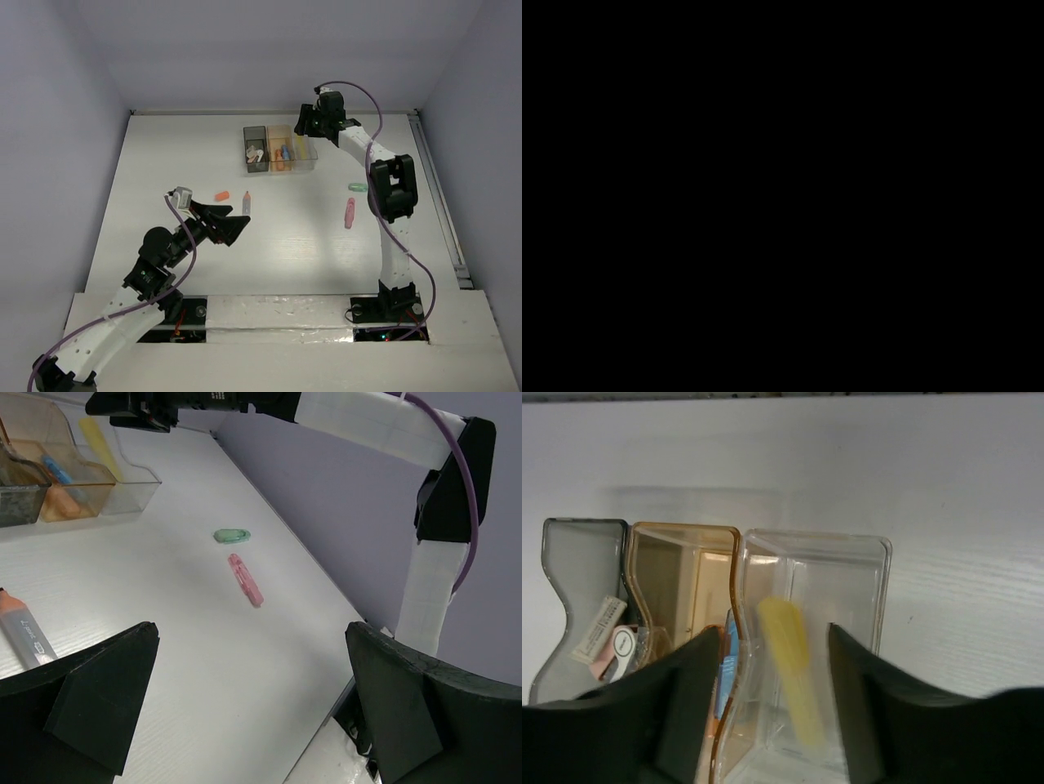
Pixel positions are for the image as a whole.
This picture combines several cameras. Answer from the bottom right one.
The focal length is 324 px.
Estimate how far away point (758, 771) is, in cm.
24.2
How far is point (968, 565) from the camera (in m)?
0.198
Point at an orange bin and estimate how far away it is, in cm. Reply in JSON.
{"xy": [677, 539], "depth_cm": 23.0}
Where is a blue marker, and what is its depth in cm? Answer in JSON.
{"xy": [731, 637], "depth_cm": 23.8}
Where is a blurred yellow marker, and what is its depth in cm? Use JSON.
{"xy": [791, 669], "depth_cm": 22.9}
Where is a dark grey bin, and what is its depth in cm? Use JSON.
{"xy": [579, 527], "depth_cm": 23.2}
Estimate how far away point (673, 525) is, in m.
0.199
